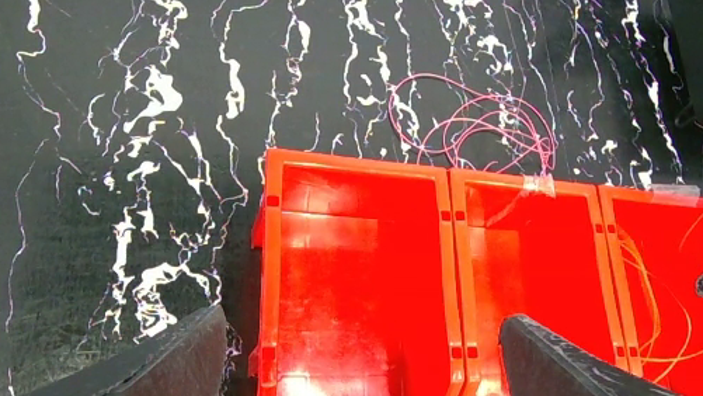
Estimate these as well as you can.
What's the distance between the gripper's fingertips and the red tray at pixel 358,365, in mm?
Approximately 247 mm
